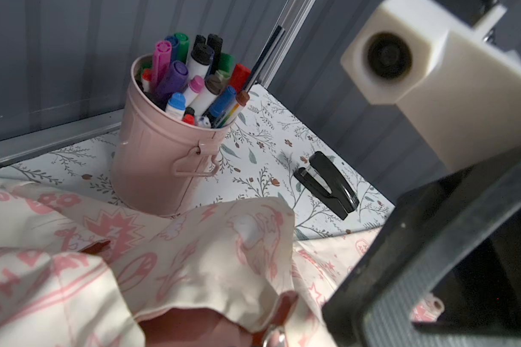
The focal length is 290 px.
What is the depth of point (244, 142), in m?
0.450
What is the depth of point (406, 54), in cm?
9.8
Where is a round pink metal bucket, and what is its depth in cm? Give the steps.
Position in the image: (165, 150)
Edges: (120, 129), (219, 147)
Apparent span = √((219 - 120)² + (147 - 129)²) = 101 px
Physical span ≈ 8.7 cm
Distance from the camera = focal length × physical span / apparent span = 290 × 8.7 / 101 = 25.0 cm
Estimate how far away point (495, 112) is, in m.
0.097
